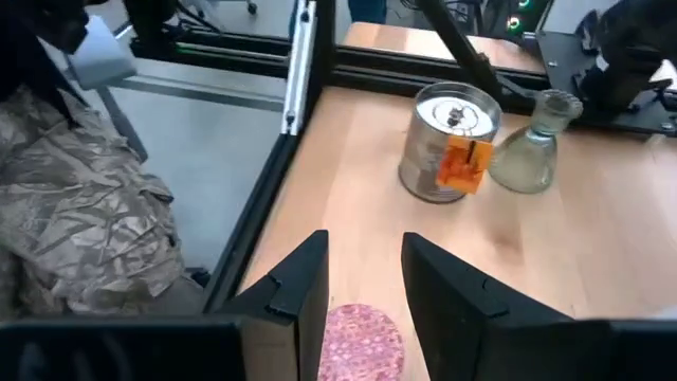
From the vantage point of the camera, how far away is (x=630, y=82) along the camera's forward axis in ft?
1.261

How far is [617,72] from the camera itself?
384 millimetres

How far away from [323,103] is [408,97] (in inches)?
4.48

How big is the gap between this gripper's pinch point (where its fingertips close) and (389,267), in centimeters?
20.3

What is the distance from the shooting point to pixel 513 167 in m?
0.352

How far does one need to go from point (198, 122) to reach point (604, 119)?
164.8 cm

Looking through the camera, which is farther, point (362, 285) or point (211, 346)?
point (362, 285)

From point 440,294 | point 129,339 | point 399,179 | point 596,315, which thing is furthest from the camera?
point 399,179

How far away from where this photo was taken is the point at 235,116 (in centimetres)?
171.1

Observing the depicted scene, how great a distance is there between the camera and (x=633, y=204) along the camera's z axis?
1.146 feet

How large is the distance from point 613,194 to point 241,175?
1315 millimetres

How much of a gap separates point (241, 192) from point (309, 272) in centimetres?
138.9

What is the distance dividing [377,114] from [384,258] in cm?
20.0

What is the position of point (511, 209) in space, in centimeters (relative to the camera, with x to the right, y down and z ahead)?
(17.4, 1.8, 34.3)

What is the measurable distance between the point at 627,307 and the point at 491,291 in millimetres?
310

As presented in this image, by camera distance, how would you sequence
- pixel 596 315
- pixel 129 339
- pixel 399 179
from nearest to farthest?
pixel 129 339
pixel 596 315
pixel 399 179

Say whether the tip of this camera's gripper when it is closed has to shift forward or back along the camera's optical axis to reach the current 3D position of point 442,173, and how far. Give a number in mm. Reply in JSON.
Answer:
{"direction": "forward", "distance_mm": 189}

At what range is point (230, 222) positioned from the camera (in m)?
1.315

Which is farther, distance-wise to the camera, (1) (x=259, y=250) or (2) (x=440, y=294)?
(1) (x=259, y=250)

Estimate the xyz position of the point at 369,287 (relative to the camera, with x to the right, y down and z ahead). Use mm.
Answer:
(27, 82, 291)

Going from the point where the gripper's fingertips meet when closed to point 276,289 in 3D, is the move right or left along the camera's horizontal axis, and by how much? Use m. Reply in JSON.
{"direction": "left", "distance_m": 0.023}

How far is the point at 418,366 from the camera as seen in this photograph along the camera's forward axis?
0.830 ft

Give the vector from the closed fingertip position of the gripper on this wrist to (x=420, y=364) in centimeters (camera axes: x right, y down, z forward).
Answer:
(5.1, 11.1, 14.4)

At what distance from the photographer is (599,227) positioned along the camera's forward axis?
1.086 ft

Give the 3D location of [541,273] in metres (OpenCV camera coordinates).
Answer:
(0.179, 0.073, 0.300)

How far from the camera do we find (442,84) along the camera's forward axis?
0.319m

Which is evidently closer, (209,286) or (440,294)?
(440,294)
